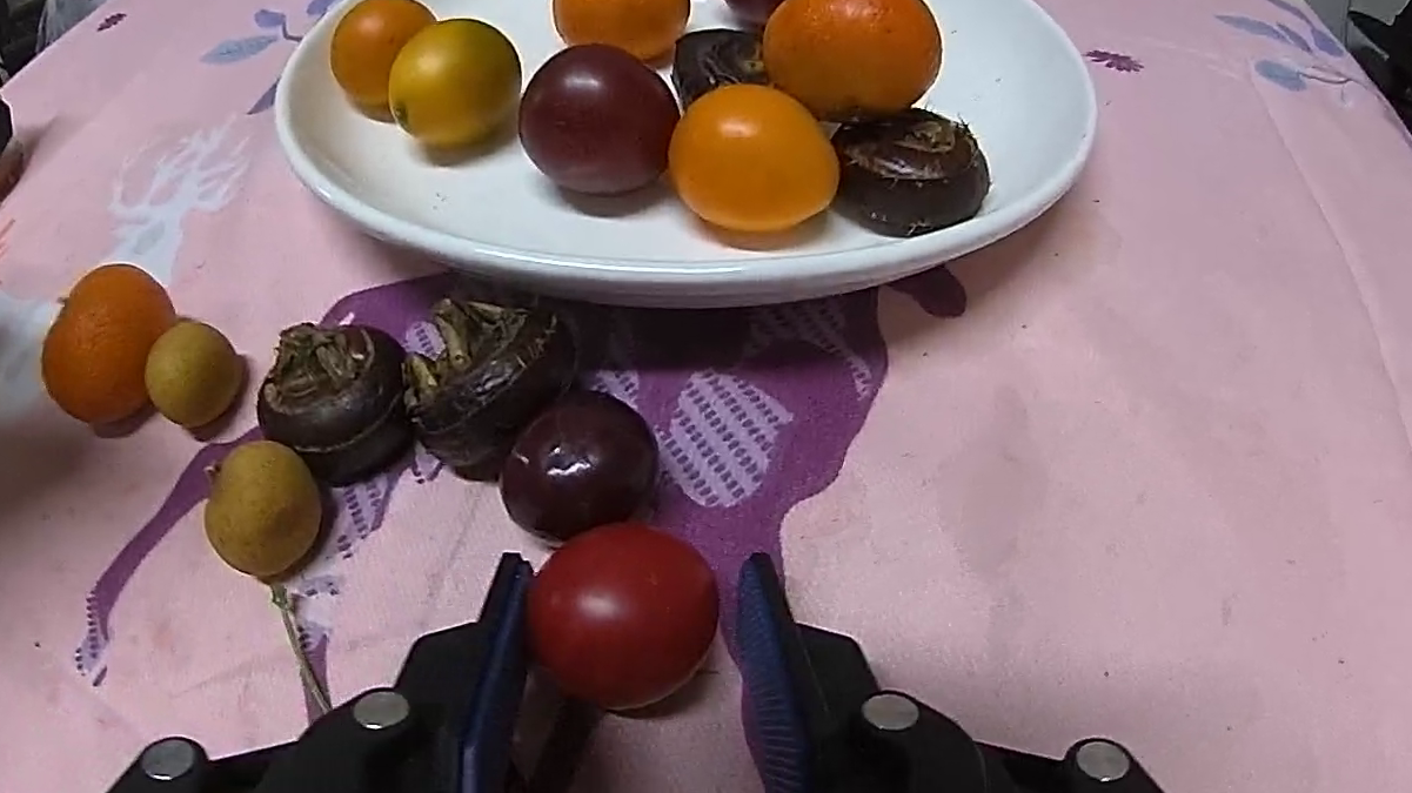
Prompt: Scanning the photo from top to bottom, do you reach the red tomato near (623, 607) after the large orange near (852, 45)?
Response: Yes

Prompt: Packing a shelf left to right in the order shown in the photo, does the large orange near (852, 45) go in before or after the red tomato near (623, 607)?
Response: After

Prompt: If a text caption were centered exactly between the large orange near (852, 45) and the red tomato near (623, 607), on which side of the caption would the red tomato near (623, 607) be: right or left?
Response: Left

